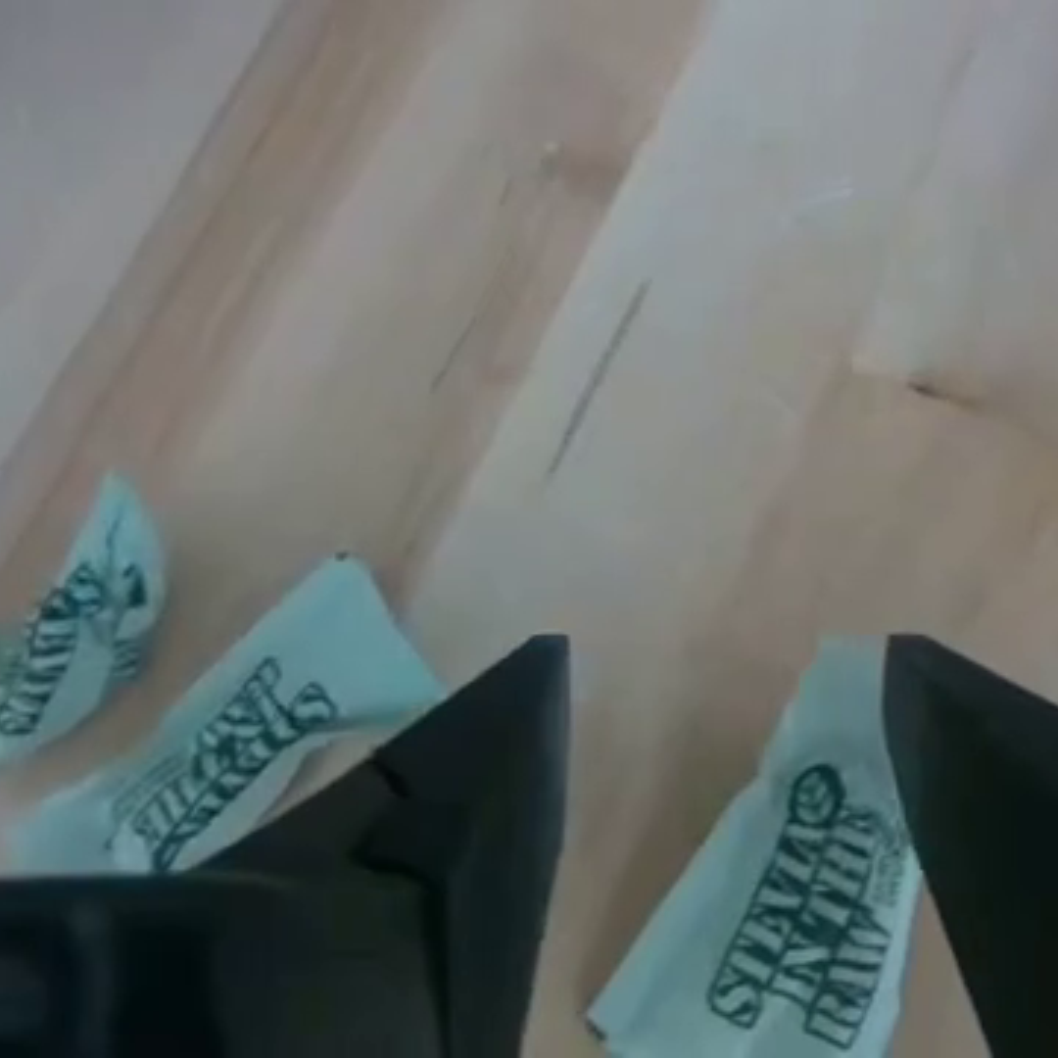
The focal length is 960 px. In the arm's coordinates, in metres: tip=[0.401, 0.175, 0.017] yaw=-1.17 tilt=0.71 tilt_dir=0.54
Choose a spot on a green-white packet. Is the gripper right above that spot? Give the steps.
Green-white packet: pixel (759, 974)
Where the gripper would land: (754, 719)
Gap right in the image ≈ -0.001 m
Gap up in the image ≈ -0.032 m
Image right, in the arm's axes = (cos(yaw), sin(yaw)) = (cos(-1.17), sin(-1.17)) = (0.390, -0.921)
Image up, in the arm's axes = (-sin(yaw), cos(yaw)) = (0.921, 0.390)
Move = gap right × image right + gap up × image up = -0.001 × (0.390, -0.921) + (-0.032) × (0.921, 0.390) = (-0.030, -0.012) m
Target = tip + move = (0.401, 0.175) + (-0.030, -0.012) = (0.371, 0.163) m
Length of the move = √((-0.030)² + (-0.012)²) = 0.032 m
Lined up (within 0.02 m)? 0.032 ≥ 0.02, so no
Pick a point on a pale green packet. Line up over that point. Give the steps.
Pale green packet: pixel (54, 662)
Where the gripper would land: (754, 719)
Gap right in the image ≈ -0.093 m
Gap up in the image ≈ 0.006 m
Image right, in the arm's axes = (cos(yaw), sin(yaw)) = (cos(-1.17), sin(-1.17)) = (0.390, -0.921)
Image up, in the arm's axes = (-sin(yaw), cos(yaw)) = (0.921, 0.390)
Move = gap right × image right + gap up × image up = -0.093 × (0.390, -0.921) + 0.006 × (0.921, 0.390) = (-0.031, 0.088) m
Target = tip + move = (0.401, 0.175) + (-0.031, 0.088) = (0.370, 0.263) m
Length of the move = √((-0.031)² + 0.088²) = 0.093 m
Lined up before the move (within 0.02 m)? 0.093 ≥ 0.02, so no
